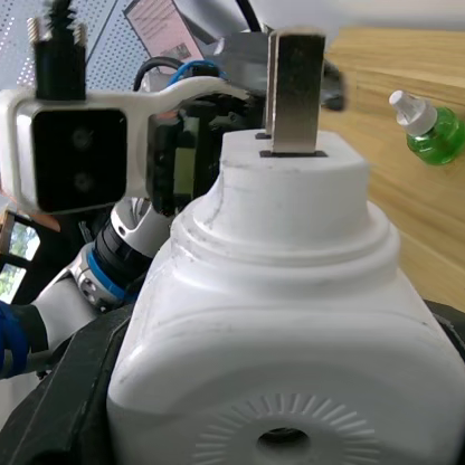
> Someone sees this photo reflected in a mirror. Which half, left or right, should they look at to find the green liquid bottle at [438, 136]?
left
> If this photo were placed immediately to the left of another photo, would the white cap at [416, 112] be closer to the join than to this photo's outer edge?
yes
